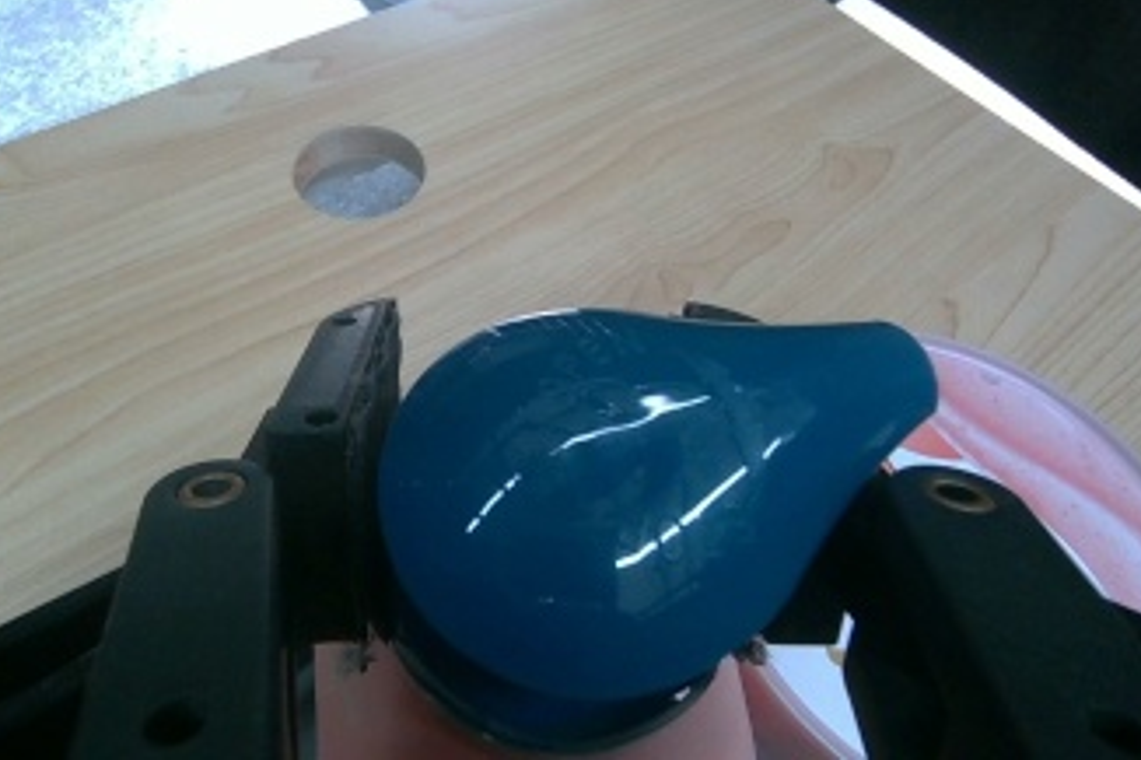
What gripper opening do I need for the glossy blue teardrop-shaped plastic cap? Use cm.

around 4.7 cm

